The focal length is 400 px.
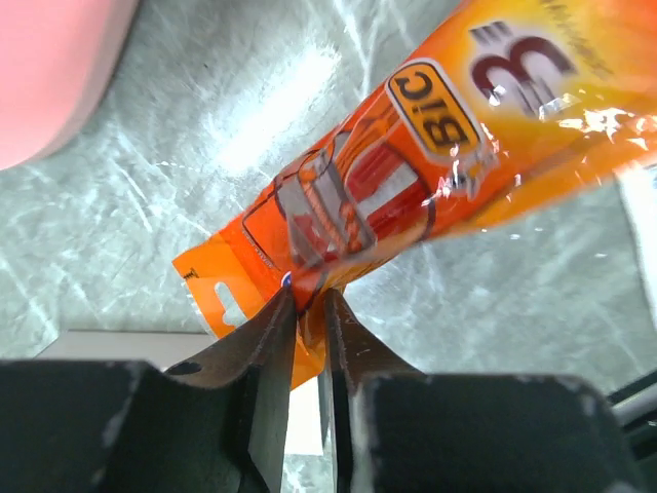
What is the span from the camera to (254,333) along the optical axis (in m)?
0.097

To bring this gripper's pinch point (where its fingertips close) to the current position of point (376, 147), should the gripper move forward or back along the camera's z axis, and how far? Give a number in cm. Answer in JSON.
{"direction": "back", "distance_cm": 2.8}

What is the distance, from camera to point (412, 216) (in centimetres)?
11.9

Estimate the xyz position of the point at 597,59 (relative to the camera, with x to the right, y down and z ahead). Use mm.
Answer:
(65, -46, 96)

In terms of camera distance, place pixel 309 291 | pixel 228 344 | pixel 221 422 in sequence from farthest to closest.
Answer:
pixel 309 291
pixel 228 344
pixel 221 422

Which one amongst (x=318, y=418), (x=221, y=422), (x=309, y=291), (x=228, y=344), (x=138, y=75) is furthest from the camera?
(x=318, y=418)

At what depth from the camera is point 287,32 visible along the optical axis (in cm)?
17.8

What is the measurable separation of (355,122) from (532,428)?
0.111 meters

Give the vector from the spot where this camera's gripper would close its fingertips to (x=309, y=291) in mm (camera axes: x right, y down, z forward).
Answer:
(0, -3, -11)

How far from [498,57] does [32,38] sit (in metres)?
0.179

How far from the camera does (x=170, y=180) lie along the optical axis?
20.9 centimetres

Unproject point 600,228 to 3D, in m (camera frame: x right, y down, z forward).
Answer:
(0.135, -0.010, 0.197)

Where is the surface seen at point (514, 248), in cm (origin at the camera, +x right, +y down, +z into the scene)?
(9.6, -0.1, 20.5)

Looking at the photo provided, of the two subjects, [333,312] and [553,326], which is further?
[553,326]

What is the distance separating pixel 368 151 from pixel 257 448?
0.286 feet

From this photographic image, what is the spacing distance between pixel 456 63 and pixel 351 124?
36 mm

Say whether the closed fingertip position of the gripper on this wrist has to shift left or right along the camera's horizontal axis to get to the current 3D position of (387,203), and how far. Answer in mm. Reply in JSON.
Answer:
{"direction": "right", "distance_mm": 24}

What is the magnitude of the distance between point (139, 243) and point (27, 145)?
0.229 feet

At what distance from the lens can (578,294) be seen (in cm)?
21.1

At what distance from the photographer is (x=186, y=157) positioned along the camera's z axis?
20.4 cm

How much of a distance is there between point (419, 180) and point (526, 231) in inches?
4.46

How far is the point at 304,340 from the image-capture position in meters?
0.146

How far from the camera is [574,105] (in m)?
0.099

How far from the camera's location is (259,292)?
0.497 ft

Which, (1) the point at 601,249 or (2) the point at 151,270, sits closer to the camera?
(1) the point at 601,249

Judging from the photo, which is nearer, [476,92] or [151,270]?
[476,92]

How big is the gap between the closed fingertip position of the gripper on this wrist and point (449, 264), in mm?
94
